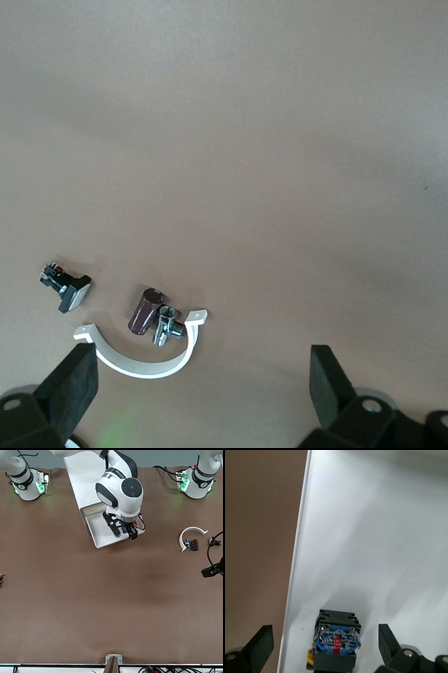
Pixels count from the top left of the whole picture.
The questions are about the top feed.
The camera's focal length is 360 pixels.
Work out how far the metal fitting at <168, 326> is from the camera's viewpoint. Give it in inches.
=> Looks like 19.2 in.
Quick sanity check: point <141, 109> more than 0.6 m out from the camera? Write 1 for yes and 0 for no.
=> 0
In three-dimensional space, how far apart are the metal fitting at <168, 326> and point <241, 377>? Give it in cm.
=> I get 13.6 cm.
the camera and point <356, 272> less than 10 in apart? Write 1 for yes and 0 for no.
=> 0
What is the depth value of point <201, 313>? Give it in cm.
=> 48.1 cm from the camera.
